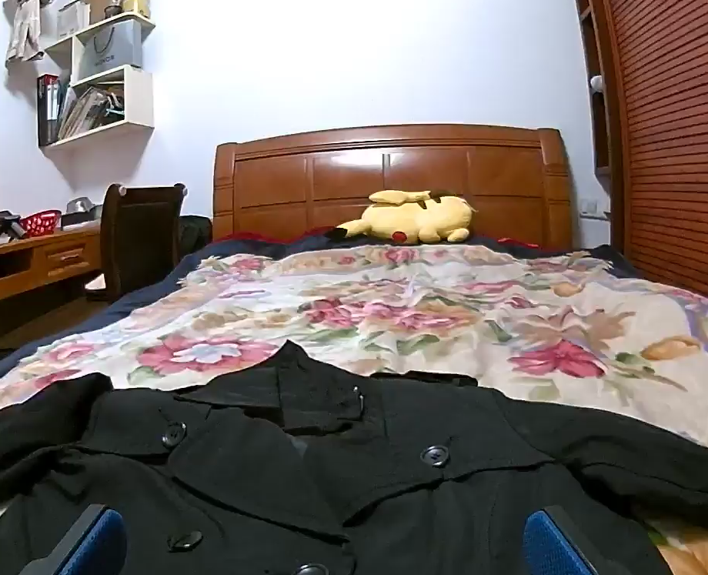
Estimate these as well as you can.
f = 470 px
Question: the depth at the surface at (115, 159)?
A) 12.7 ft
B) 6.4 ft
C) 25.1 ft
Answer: B

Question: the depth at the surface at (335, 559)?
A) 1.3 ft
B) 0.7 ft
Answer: B

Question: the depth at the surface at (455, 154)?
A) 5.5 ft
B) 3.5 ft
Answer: A

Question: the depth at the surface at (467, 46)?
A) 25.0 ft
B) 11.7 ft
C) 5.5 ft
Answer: C

